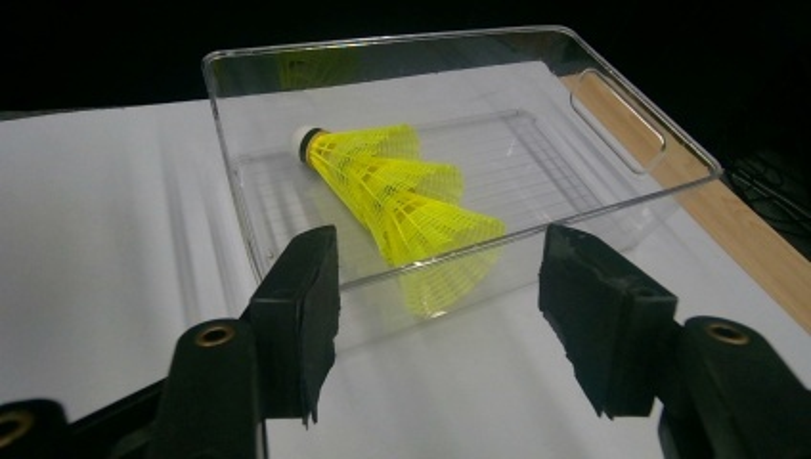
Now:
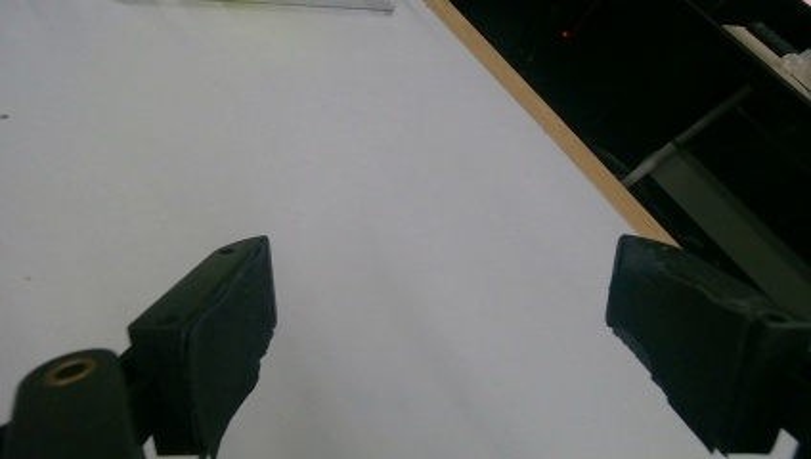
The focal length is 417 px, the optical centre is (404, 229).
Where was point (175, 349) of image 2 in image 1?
on the gripper
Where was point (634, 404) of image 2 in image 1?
out of view
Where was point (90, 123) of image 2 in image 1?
out of view
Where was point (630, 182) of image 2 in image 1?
out of view
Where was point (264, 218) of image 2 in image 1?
out of view
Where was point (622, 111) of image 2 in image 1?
out of view
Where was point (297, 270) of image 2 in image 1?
out of view
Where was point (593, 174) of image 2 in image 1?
out of view
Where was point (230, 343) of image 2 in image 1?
on the gripper
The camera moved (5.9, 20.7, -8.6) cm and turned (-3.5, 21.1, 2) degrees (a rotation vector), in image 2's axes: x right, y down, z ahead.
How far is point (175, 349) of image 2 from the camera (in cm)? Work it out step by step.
Same point in image 1: it moves with the camera, so can't triangulate
Depth ≈ 5.9 cm
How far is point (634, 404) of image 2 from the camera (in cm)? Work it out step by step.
Same point in image 1: out of view, so can't triangulate
Depth ≈ 26.2 cm
